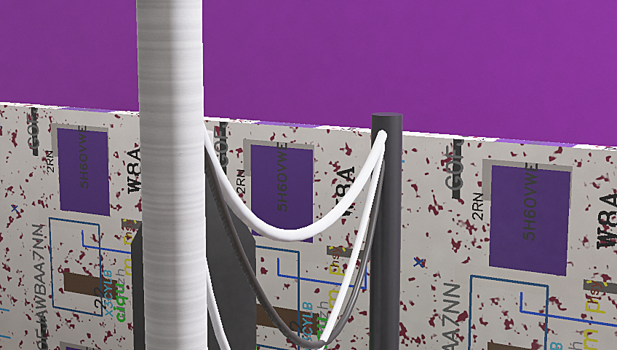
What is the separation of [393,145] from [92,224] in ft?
1.63

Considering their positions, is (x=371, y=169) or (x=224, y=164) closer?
(x=371, y=169)

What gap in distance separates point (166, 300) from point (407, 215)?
51.5 cm

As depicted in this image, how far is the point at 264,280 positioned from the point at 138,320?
0.27 m

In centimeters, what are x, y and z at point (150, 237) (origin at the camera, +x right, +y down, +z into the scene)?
(-6.4, 2.5, 44.8)

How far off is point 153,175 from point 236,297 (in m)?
0.33

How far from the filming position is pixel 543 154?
34.57 inches

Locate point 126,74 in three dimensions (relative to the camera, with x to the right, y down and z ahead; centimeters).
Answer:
(-86.7, -47.6, 524.2)

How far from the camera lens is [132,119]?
107.2 centimetres

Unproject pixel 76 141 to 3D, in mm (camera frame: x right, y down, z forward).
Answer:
(-233, -34, 1111)

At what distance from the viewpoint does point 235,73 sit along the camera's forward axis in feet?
15.73

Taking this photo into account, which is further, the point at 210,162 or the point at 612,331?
the point at 612,331

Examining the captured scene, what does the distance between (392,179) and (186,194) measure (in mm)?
289

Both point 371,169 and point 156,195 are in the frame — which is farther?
point 371,169

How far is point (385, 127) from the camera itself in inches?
27.85

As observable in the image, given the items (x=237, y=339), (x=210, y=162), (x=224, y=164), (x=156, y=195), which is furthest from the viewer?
(x=224, y=164)

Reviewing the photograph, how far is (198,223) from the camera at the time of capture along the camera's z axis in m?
0.45

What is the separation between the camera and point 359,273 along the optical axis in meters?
0.69

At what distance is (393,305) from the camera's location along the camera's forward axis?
73.0 cm

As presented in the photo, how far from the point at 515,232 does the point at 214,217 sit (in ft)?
0.91

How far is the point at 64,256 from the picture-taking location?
114.3 cm

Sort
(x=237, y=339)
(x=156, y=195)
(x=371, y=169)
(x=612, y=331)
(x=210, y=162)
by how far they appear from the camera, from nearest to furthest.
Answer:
(x=156, y=195) → (x=210, y=162) → (x=371, y=169) → (x=237, y=339) → (x=612, y=331)

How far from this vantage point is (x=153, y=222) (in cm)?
44.6
